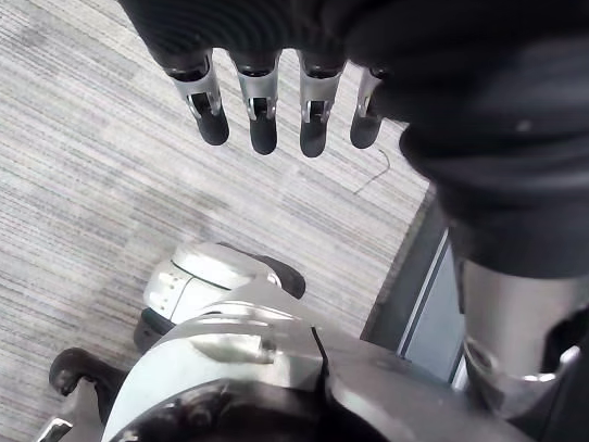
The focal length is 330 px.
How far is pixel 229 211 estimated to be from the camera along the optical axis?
56.8 cm

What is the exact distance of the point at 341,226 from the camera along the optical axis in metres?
0.617

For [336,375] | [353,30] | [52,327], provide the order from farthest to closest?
[52,327]
[336,375]
[353,30]

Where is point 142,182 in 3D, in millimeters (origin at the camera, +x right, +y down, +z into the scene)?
(-243, -61, 538)

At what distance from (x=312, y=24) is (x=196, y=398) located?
10.2cm

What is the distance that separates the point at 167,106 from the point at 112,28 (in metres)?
0.145

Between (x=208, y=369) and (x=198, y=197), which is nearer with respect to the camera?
(x=208, y=369)

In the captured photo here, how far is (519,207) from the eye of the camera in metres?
0.060

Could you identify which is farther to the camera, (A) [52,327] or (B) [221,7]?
(A) [52,327]

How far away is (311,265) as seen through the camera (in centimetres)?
59.7

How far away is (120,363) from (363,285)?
42.9cm

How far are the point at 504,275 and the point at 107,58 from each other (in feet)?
2.093

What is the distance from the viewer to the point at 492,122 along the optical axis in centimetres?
5.4

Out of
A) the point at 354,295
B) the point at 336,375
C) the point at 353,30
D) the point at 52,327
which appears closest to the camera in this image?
the point at 353,30

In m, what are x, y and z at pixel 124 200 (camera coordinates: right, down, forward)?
(-0.269, -0.032, 0.531)

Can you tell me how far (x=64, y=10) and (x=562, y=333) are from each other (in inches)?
27.92

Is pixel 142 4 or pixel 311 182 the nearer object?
pixel 142 4

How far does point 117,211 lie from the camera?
528 millimetres

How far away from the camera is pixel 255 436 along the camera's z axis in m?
0.087

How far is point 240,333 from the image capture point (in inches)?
4.69

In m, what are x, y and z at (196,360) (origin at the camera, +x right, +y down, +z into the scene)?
(-0.034, 0.048, 0.113)

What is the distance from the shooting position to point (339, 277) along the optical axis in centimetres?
60.9

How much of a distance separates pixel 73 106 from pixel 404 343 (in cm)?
62.7
